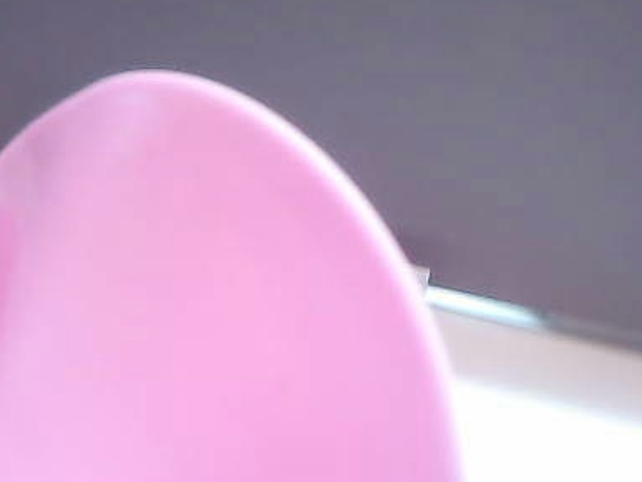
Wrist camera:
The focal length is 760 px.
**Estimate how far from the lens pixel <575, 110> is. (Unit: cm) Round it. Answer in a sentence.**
The photo places pixel <575, 110> at a depth of 54cm.

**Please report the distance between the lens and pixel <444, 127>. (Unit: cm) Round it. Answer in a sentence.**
In camera coordinates, pixel <444, 127> has a depth of 57cm.

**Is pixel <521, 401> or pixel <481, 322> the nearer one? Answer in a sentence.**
The nearer to the camera, of pixel <521, 401> and pixel <481, 322>, is pixel <521, 401>.

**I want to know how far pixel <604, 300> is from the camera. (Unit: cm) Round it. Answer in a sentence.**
Relative to the camera, pixel <604, 300> sits at a depth of 60cm.

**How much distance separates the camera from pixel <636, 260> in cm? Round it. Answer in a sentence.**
Pixel <636, 260> lies at roughly 57cm from the camera.

